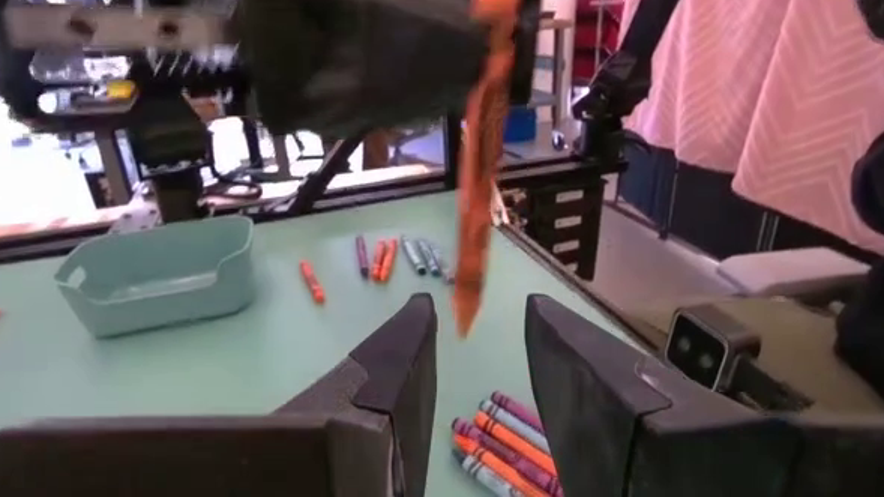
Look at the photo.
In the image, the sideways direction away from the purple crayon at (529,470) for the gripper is left.
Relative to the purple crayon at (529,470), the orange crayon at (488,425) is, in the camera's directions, 0.8 inches to the left, 0.6 inches up and 1.1 inches forward.
